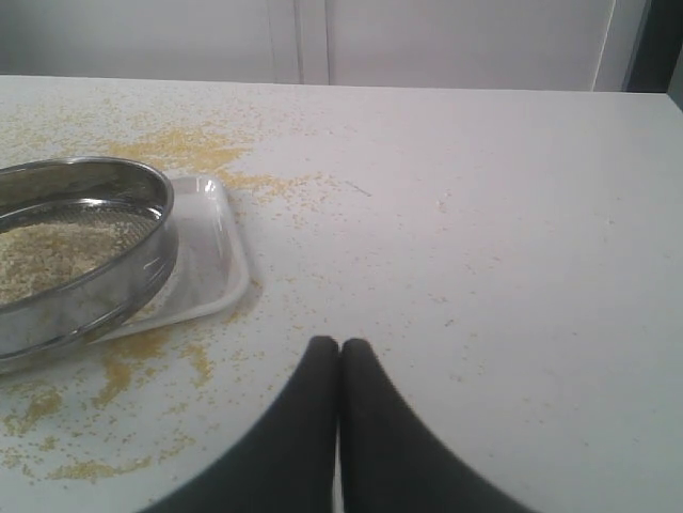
Relative to my fingertips, how far to the side is the white tray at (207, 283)?

3.7 in left

sideways offset the sieve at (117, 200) vs gripper

7.3 in left

